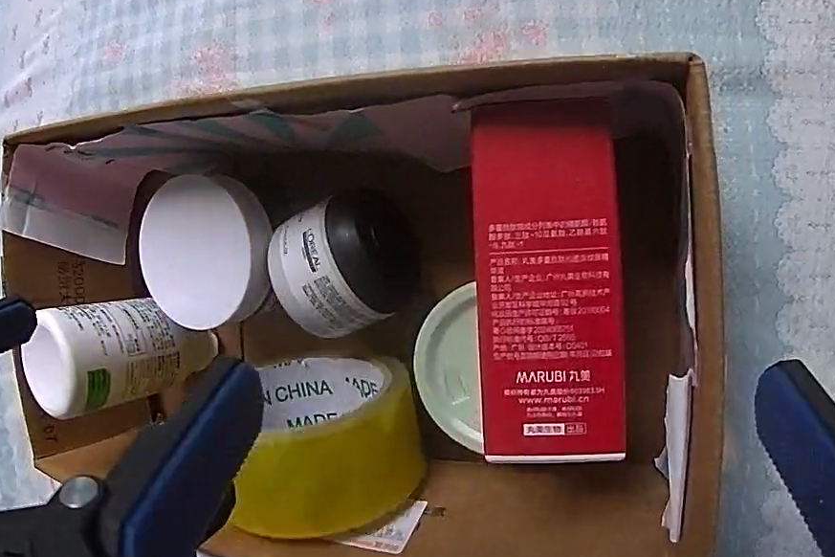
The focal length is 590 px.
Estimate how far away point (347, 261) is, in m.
0.22
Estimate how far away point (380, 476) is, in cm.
19.9
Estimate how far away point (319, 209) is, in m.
0.23
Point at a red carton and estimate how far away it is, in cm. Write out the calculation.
Pixel: (542, 160)
Edges: (478, 285), (621, 278)
Span in the image = √((621 - 478)² + (285 - 278)²) = 143 px
Physical span ≈ 4.1 cm
Distance from the camera = focal length · physical span / span in the image = 590 · 4.1 / 143 = 16.9 cm
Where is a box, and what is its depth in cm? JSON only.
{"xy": [559, 548], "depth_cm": 18.1}
